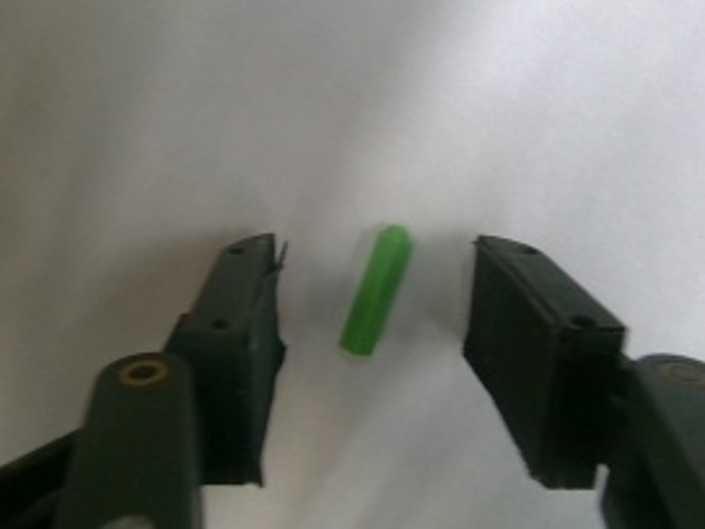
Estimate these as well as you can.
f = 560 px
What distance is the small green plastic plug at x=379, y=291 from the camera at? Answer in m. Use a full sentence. The camera sees the small green plastic plug at x=379, y=291 at a depth of 0.110 m.
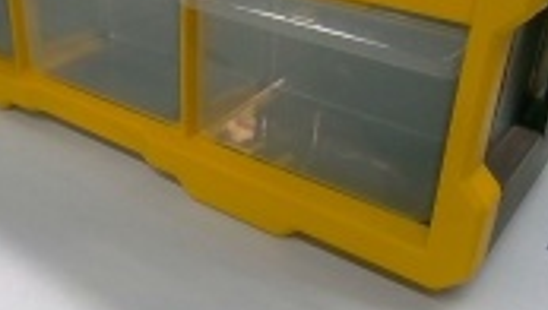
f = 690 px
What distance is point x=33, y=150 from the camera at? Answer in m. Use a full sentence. The camera sees point x=33, y=150 at a depth of 0.349 m.
